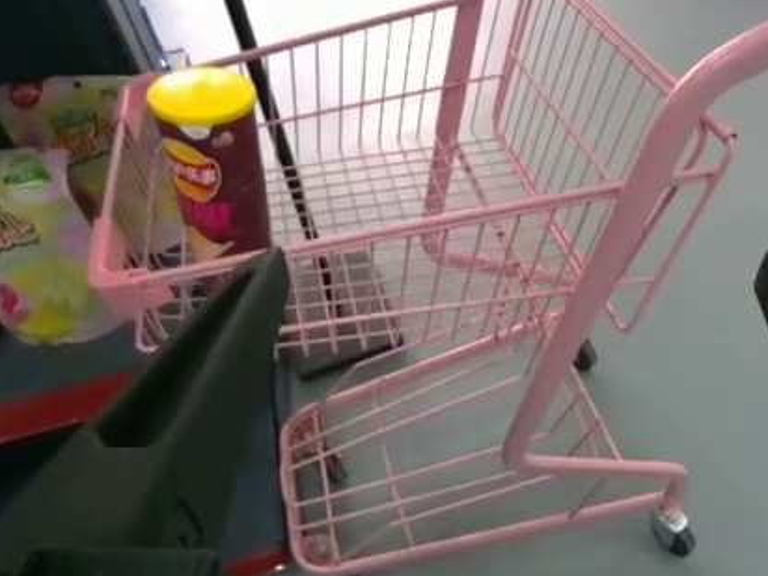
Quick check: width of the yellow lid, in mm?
approximately 68 millimetres
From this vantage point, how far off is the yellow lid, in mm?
approximately 408 millimetres
